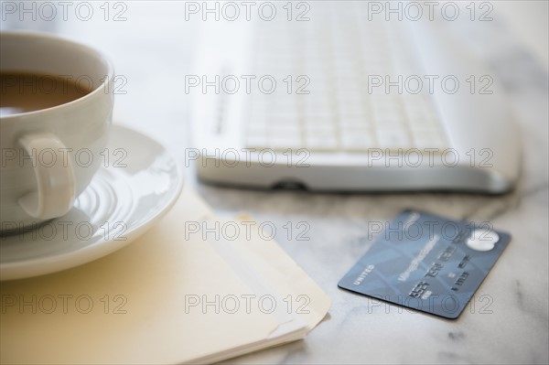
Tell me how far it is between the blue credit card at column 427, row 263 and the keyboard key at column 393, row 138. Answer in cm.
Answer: 9 centimetres.
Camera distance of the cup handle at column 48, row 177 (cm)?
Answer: 44 centimetres.
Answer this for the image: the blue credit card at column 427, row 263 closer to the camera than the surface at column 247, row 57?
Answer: Yes.
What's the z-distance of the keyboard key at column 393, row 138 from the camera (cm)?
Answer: 57 centimetres.
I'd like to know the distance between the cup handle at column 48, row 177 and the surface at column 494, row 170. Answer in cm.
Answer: 24 centimetres.
